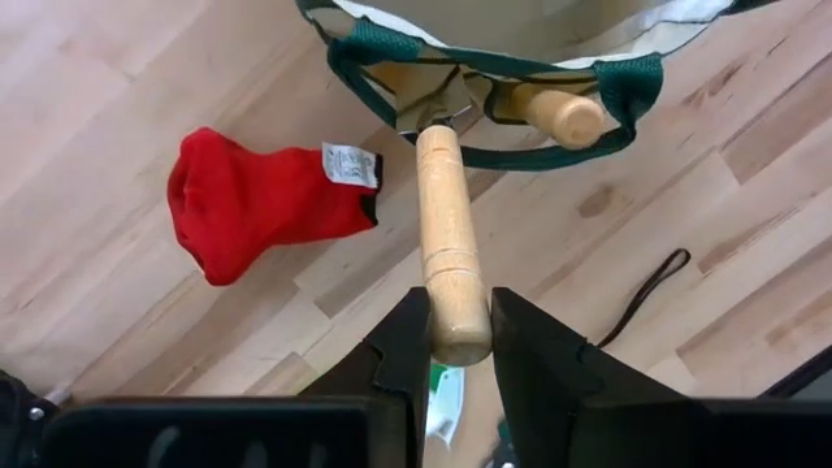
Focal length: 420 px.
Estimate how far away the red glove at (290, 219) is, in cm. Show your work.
Actual size ≈ 12.7 cm
Edge pixels: (168, 199), (360, 231)
Size in the image = √((360 − 168)² + (231 − 199)²) = 195 px
Distance from the camera = focal length × actual size ÷ size in the image = 420 × 12.7 ÷ 195 = 27.4 cm
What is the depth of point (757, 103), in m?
0.331
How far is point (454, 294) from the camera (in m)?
0.107
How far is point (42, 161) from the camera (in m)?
0.303
